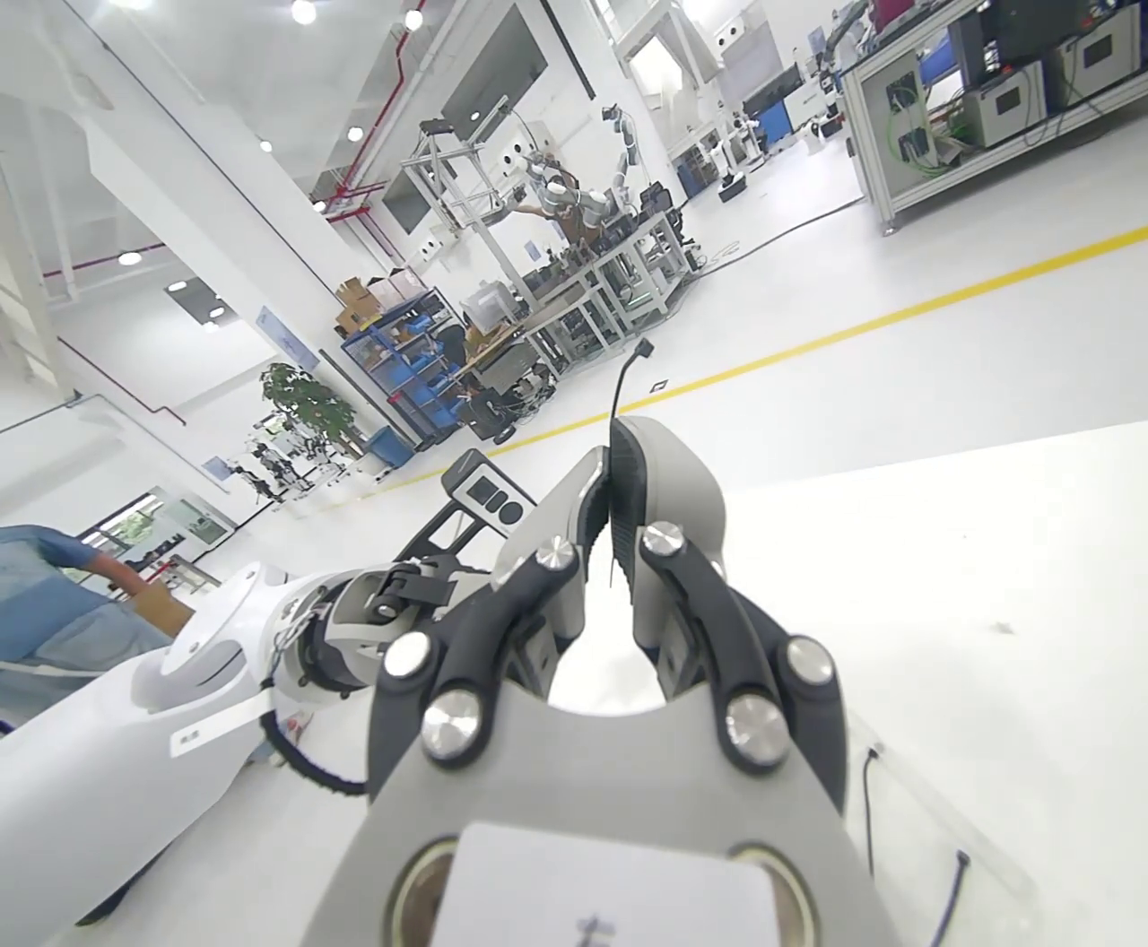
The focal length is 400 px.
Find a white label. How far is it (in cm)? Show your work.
Pixel: (520, 886)
Endpoints: (447, 885), (770, 885)
Span in pixels = 770 - 447 = 323 px
Real span ≈ 3.6 cm
Distance = focal length × real span / span in pixels = 400 × 3.6 / 323 = 4.5 cm
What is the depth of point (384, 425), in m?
4.96
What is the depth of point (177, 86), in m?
3.86
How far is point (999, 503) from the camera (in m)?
0.33
